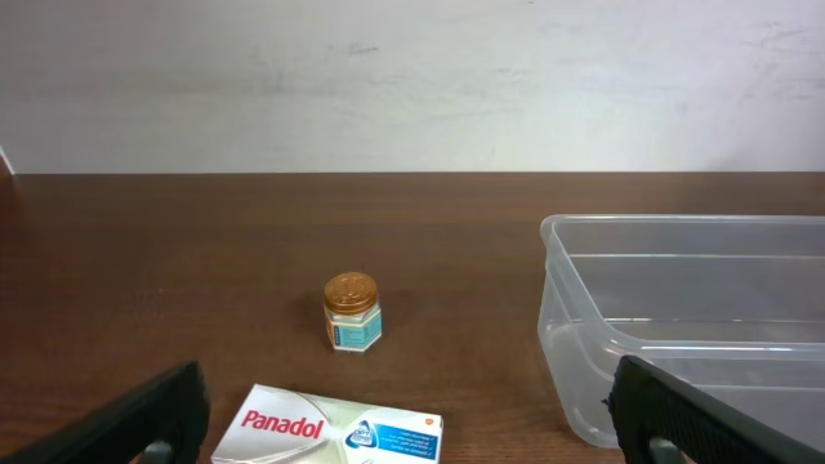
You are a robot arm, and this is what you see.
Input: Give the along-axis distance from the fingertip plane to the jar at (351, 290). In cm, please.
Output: roughly 18.8cm
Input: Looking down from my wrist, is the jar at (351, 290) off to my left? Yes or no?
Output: yes
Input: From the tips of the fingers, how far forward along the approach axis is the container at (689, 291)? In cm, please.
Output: roughly 22.6cm
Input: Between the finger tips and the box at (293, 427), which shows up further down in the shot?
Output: the box at (293, 427)
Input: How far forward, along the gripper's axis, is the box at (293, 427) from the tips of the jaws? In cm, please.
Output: roughly 9.4cm
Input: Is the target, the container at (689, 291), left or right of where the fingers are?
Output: right
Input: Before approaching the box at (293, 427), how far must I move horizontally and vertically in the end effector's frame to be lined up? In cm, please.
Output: left by 6.8cm and down by 13.2cm
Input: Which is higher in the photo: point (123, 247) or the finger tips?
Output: point (123, 247)
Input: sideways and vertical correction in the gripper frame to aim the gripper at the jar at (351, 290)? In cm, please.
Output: left by 4.6cm and down by 10.2cm
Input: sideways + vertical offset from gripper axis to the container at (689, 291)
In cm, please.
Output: right by 23.5cm and down by 12.8cm
